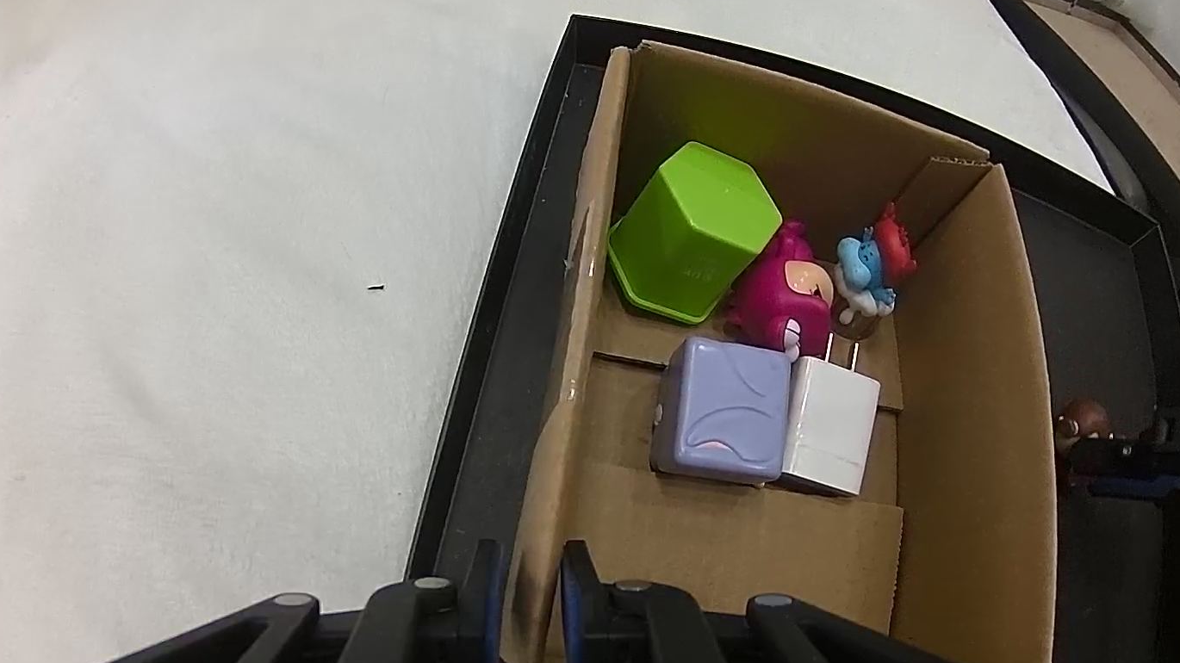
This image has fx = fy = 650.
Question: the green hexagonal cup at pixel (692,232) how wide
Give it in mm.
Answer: 46

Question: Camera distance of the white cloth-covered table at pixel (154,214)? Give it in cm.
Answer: 28.7

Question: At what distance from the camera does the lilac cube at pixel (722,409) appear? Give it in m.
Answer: 0.201

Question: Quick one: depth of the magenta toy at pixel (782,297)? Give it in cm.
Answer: 22.1

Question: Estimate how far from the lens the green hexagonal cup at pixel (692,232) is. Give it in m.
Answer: 0.206

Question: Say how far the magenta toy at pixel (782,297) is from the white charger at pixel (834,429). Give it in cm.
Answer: 5.2

